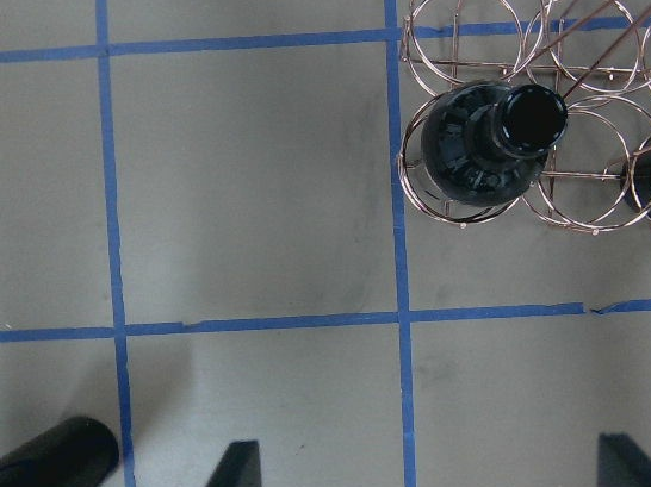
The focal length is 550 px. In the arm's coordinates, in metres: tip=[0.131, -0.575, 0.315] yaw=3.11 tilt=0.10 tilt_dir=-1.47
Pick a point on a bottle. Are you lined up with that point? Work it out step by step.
Bottle: pixel (489, 132)
Where the gripper would land: (405, 316)
Error right in the picture ≈ 0.035 m
Error up in the picture ≈ 0.108 m
Picture right, in the arm's axes = (cos(yaw), sin(yaw)) = (cos(3.11), sin(3.11)) = (-1.000, 0.032)
Picture up, in the arm's axes = (-sin(yaw), cos(yaw)) = (-0.032, -1.000)
Move = error right · picture right + error up · picture up = 0.035 · (-1.000, 0.032) + 0.108 · (-0.032, -1.000) = (-0.038, -0.107) m
New position = tip + move = (0.131, -0.575) + (-0.038, -0.107) = (0.093, -0.682) m
Length of the move = √((-0.038)² + (-0.107)²) = 0.114 m
Lined up (within 0.02 m)? 0.114 ≥ 0.02, so no
